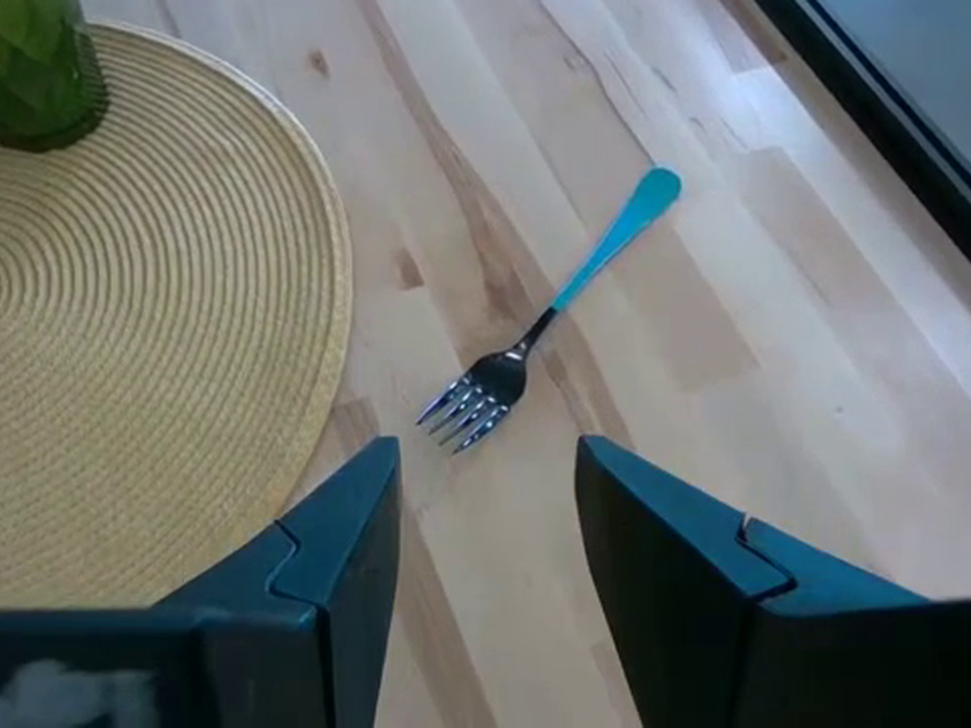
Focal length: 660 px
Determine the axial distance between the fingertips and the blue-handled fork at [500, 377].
About 177 mm.

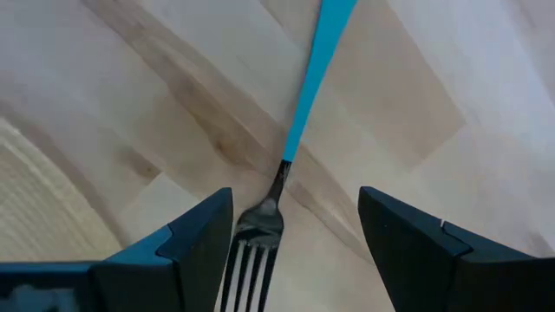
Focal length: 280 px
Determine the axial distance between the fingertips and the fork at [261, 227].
About 33 mm.

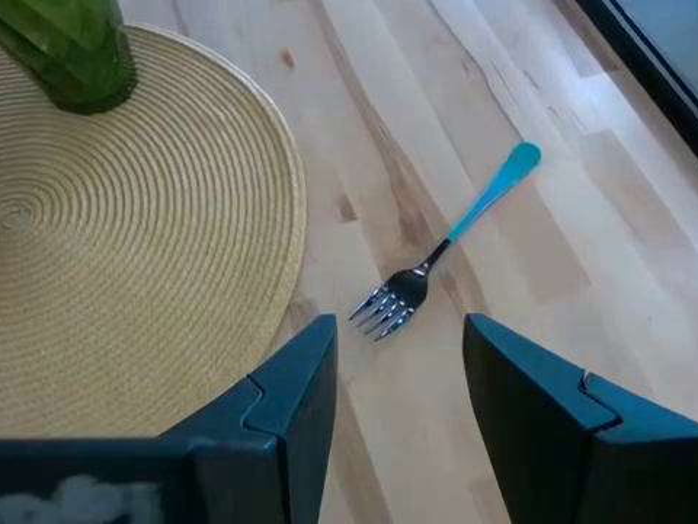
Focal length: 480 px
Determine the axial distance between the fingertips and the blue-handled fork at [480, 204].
About 228 mm.

